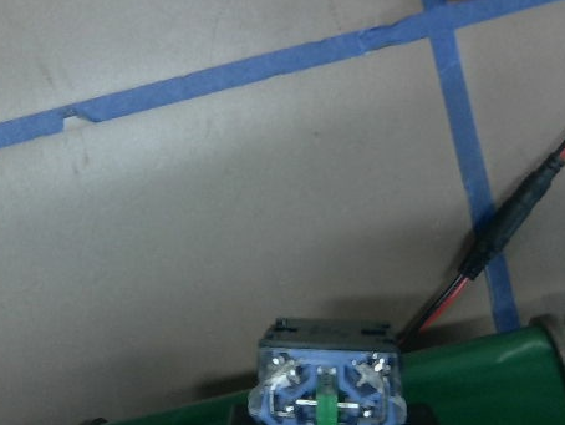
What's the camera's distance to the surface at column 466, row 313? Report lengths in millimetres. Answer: 244mm
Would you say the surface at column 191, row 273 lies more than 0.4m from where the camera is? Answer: no
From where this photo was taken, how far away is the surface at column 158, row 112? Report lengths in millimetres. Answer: 242mm
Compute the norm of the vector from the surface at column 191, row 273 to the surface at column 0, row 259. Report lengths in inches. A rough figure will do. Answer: 3in
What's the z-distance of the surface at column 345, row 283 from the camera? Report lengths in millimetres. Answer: 245mm
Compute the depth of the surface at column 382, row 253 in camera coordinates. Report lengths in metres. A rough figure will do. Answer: 0.24m
